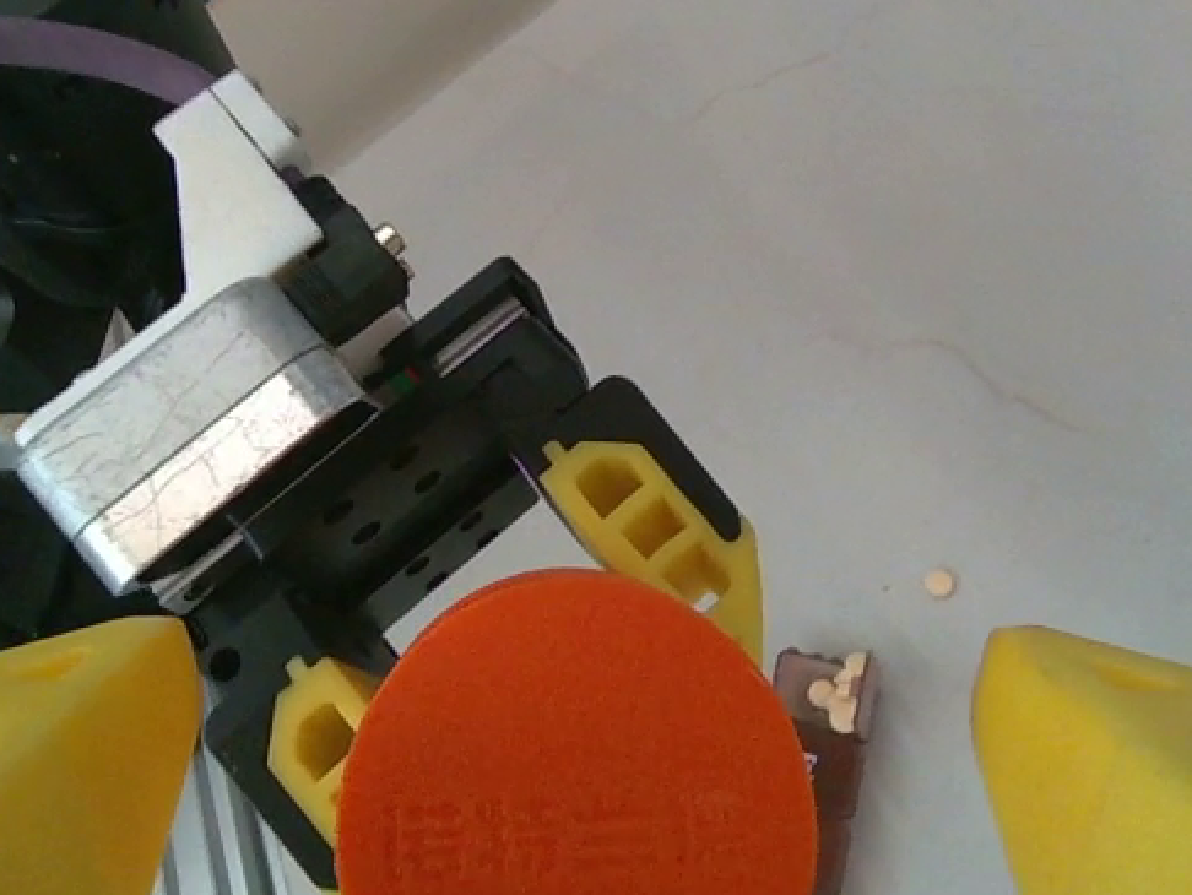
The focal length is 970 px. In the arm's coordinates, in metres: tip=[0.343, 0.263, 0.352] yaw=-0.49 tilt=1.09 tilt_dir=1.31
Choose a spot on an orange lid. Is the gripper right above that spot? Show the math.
Orange lid: pixel (572, 746)
Going straight down, the gripper lands at: (614, 684)
Error right in the picture ≈ -0.005 m
Error up in the picture ≈ -0.005 m
Picture right, in the arm's axes = (cos(yaw), sin(yaw)) = (cos(-0.49), sin(-0.49)) = (0.882, -0.471)
Picture up, in the arm's axes = (-sin(yaw), cos(yaw)) = (0.471, 0.882)
Move = error right * picture right + error up * picture up = -0.005 * (0.882, -0.471) + (-0.005) * (0.471, 0.882) = (-0.007, -0.002) m
Target = tip + move = (0.343, 0.263) + (-0.007, -0.002) = (0.336, 0.261) m
Length of the move = sqrt((-0.007)^2 + (-0.002)^2) = 0.007 m
Lined up (within 0.02 m)? 0.007 < 0.02, so yes
